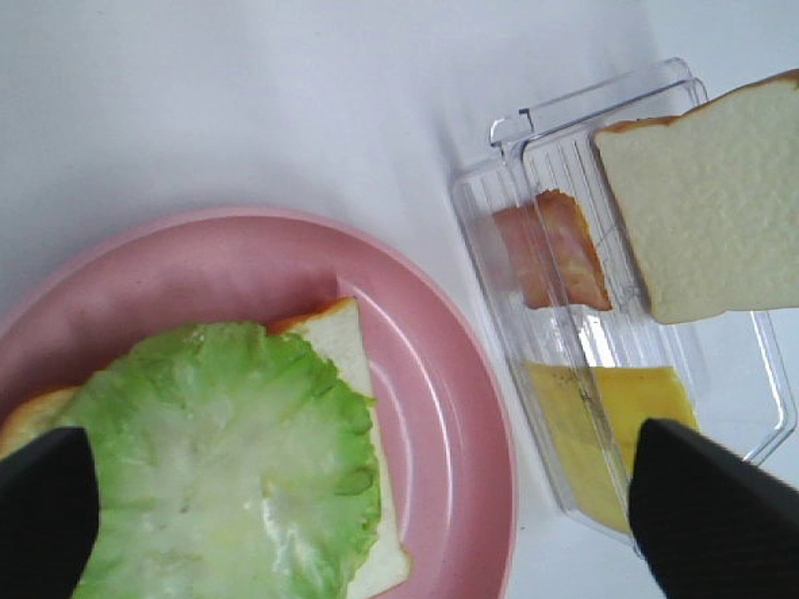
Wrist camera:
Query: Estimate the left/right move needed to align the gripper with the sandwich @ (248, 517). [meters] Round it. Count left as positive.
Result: 0.04
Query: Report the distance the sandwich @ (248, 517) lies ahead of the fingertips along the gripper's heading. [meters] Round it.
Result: 0.08
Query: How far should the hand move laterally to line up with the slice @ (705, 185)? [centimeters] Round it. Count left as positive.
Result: -16
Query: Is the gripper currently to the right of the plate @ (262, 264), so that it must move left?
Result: yes
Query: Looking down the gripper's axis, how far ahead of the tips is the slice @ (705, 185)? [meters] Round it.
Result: 0.21
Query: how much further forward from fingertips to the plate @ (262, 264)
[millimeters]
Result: 127
